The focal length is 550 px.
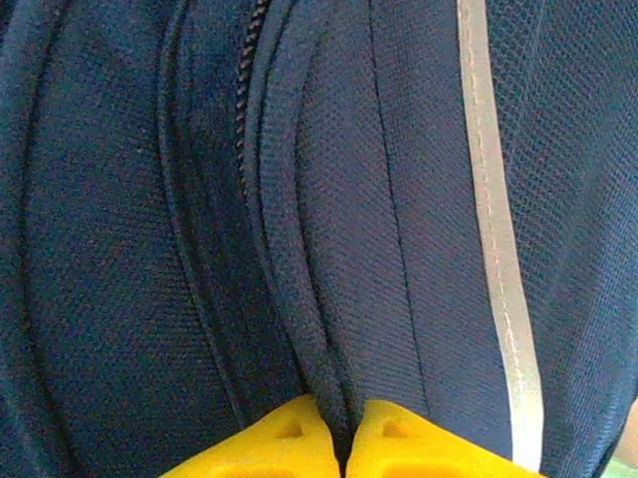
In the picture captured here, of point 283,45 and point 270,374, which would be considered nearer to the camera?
point 283,45

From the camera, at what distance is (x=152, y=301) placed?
0.324 ft

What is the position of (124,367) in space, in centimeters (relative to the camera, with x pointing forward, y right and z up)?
(10.0, -3.5, -2.3)

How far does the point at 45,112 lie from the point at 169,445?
0.06 metres

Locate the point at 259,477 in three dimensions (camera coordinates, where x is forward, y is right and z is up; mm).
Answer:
(72, -8, -31)

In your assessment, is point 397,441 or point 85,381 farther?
point 85,381

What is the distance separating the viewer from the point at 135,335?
0.326ft

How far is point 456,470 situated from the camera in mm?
70

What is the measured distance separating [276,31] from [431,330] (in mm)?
66

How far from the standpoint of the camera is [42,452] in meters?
0.10

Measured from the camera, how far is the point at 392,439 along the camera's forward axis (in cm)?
7.7

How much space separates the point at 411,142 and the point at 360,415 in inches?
1.88

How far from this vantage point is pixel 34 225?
9.4cm

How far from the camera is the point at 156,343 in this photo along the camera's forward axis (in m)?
0.10

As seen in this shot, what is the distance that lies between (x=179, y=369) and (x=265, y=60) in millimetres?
58

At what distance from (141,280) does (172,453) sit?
0.04 m

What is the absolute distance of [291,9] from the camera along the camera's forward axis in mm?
77

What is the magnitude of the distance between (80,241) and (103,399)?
0.096 feet

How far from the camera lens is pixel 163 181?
9.5cm

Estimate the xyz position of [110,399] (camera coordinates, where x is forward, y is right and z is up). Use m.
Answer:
(0.102, -0.038, -0.029)

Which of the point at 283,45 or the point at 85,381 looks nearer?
the point at 283,45
